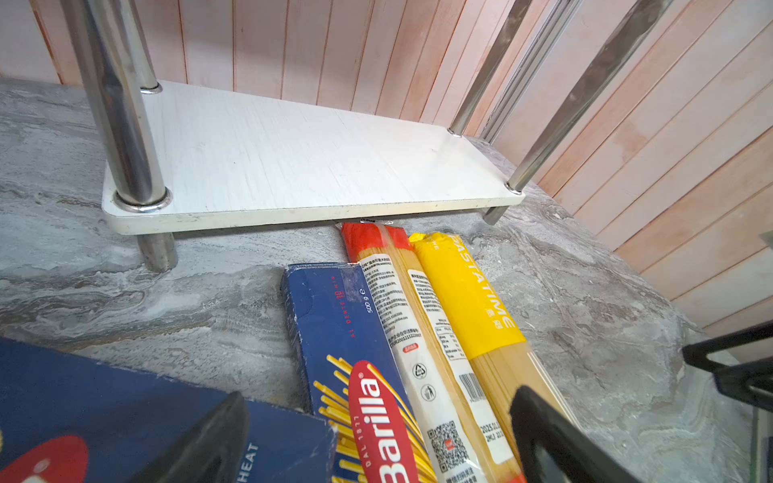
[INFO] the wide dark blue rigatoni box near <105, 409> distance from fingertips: 11.1 cm
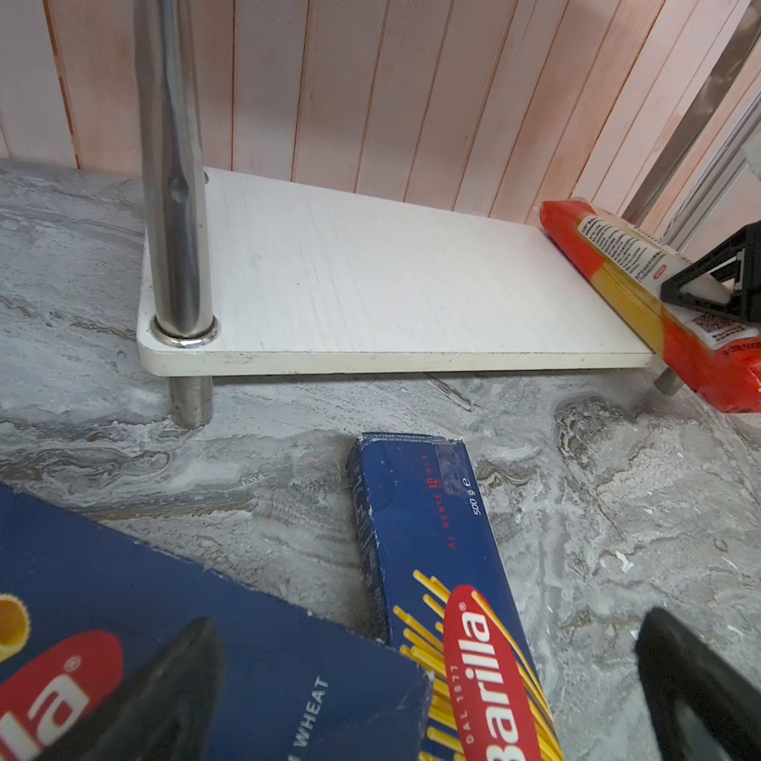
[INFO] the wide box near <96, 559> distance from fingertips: 11.4 cm
